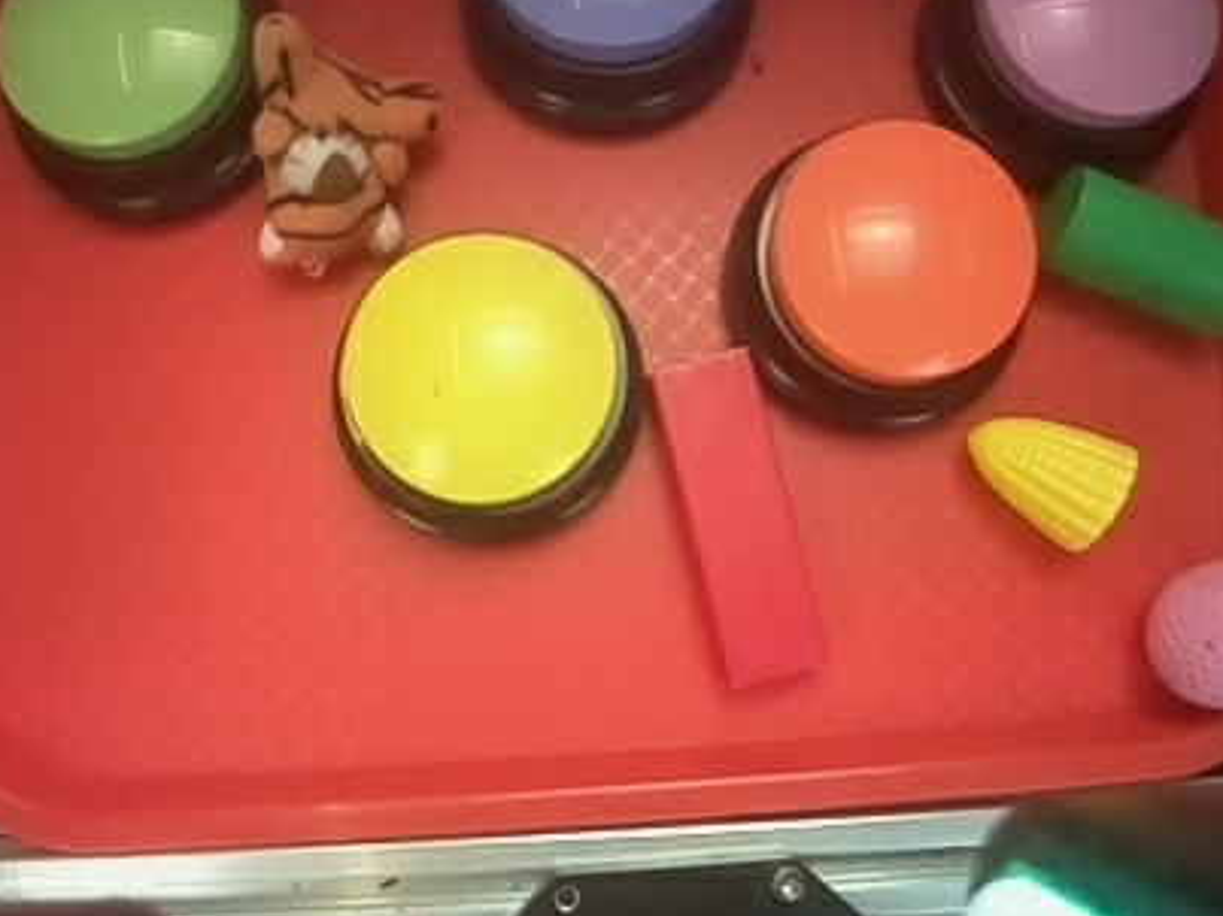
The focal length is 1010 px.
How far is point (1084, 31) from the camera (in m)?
0.264
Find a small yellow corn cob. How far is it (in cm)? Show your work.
Position in the image: (1054, 480)
Edges: (969, 450), (1125, 509)
Size in pixels = √((1125 − 969)² + (509 − 450)²) = 167 px
True size ≈ 4.4 cm
Distance = focal length × true size / size in pixels = 1010 × 4.4 / 167 = 26.6 cm
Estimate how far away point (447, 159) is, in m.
0.295
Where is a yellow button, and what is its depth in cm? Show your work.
Position in the image: (484, 371)
Edges: (488, 235), (488, 541)
Size in pixels = 541 − 235 = 306 px
True size ≈ 8.1 cm
Distance = focal length × true size / size in pixels = 1010 × 8.1 / 306 = 26.7 cm
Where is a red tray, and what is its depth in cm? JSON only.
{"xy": [138, 683], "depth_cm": 29.0}
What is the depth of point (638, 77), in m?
0.277
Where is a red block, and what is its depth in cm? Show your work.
Position in the image: (741, 517)
Edges: (697, 361), (781, 681)
Size in pixels = √((781 − 697)² + (681 − 361)²) = 331 px
True size ≈ 9.2 cm
Distance = focal length × true size / size in pixels = 1010 × 9.2 / 331 = 28.1 cm
